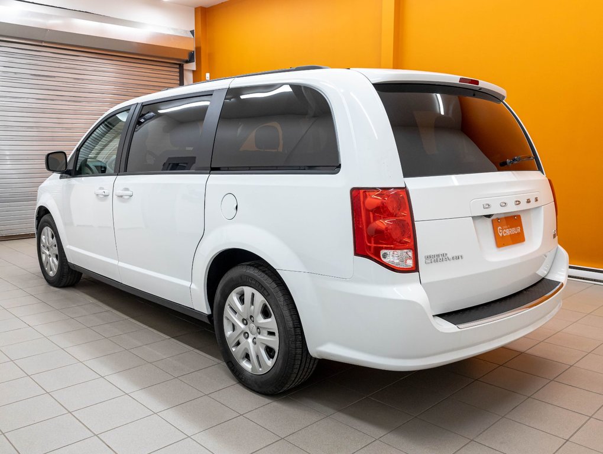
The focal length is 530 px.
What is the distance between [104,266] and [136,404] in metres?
1.45

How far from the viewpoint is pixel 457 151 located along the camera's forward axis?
2.33 meters

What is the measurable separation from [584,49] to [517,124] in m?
2.74

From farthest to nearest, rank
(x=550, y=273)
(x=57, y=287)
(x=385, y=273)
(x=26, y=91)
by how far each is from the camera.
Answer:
(x=26, y=91) > (x=57, y=287) > (x=550, y=273) > (x=385, y=273)

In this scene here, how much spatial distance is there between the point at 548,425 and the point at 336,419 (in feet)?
3.10

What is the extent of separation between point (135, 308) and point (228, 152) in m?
1.95

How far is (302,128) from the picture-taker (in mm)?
2383

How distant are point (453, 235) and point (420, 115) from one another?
0.55m

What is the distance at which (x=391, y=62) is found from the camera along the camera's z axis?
6.27m

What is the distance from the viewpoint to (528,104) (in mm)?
5297

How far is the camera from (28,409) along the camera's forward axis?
249 cm

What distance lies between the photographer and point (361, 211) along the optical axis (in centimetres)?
207

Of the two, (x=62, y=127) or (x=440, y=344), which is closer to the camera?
(x=440, y=344)

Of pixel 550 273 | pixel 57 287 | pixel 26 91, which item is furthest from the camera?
pixel 26 91

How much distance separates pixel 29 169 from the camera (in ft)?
25.6

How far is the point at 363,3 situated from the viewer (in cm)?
672

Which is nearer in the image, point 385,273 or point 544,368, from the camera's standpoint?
point 385,273

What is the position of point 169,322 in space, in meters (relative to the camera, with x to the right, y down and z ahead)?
(-0.95, 0.69, 3.78)

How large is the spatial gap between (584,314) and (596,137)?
6.02ft

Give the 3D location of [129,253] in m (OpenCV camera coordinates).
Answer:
(-1.11, 0.17, 3.39)

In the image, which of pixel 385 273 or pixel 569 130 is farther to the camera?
pixel 569 130

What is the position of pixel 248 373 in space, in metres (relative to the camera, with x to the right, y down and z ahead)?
(-0.27, 0.73, 2.63)

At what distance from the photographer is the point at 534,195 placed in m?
2.55
